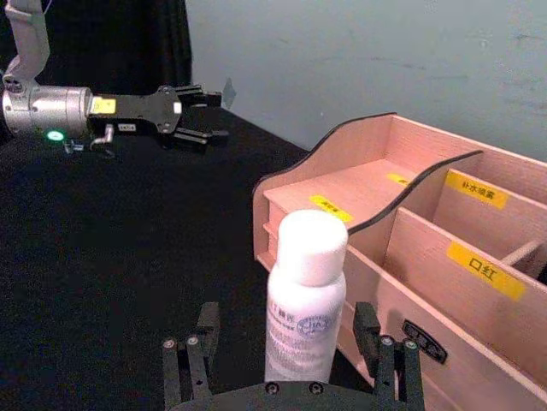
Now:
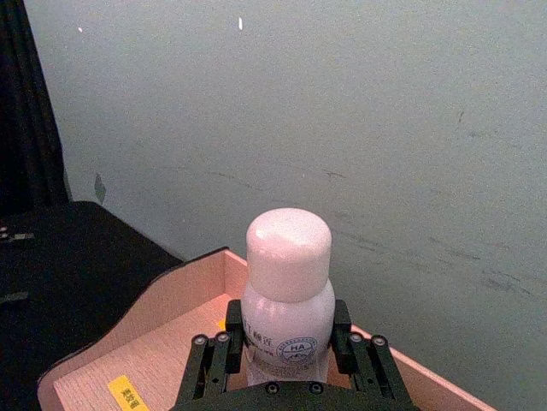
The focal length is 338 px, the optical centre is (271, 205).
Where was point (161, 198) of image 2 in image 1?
[298, 93]
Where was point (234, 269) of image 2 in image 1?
[399, 134]
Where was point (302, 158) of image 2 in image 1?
[485, 25]
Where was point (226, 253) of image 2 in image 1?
[394, 116]
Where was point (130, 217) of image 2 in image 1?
[257, 118]
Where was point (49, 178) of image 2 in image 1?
[178, 86]
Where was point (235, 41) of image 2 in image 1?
out of view
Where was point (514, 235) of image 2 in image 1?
out of view
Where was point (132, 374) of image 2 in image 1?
[325, 195]
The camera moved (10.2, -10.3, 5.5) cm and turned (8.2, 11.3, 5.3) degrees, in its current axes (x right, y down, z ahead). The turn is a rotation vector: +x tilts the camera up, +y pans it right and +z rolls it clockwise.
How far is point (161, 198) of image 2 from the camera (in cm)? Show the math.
Match in image 1: (298, 93)
Lens distortion: small
Corrected for the turn = (298, 93) rotated by (-8.2, -11.3, -5.3) degrees = (223, 145)
Disparity in x = 223 − 161 = 62 px
Pixels from centre = 223 − 271 = -48 px
Depth = (focal length × move right − pixels from centre × move ahead) ÷ disparity = (338 × 10.2 − (-48) × 5.5) ÷ 62 = (3447.6 − (-264)) ÷ 62 = 3711.6 ÷ 62 = 59.9 cm
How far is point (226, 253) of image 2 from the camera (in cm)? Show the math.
Match in image 1: (394, 116)
Lens distortion: small
Corrected for the turn = (394, 116) rotated by (-8.2, -11.3, -5.3) degrees = (315, 162)
Disparity in y = 162 − 253 = -91 px
Pixels from centre = 162 − 205 = -43 px
Depth = (focal length × move down − pixels from centre × move ahead) ÷ disparity = (338 × (-10.3) − (-43) × 5.5) ÷ (-91) = (-3481.4 − (-236.5)) ÷ (-91) = -3244.9 ÷ (-91) = 35.7 cm
